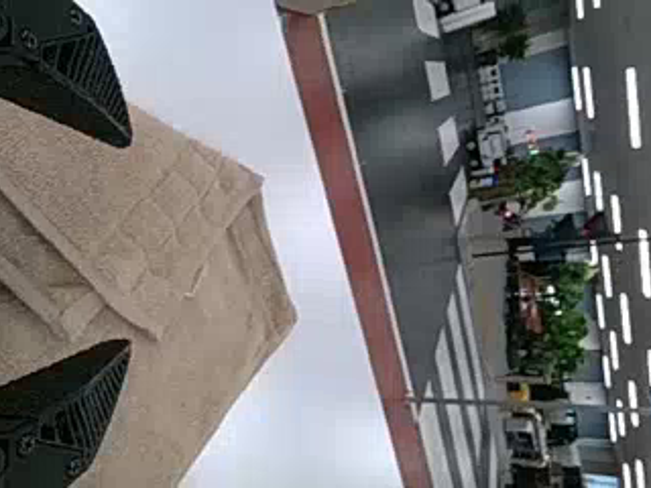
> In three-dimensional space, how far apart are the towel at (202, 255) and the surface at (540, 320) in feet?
roughly 36.9 feet
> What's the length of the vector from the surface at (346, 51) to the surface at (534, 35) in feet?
Approximately 33.5 feet.
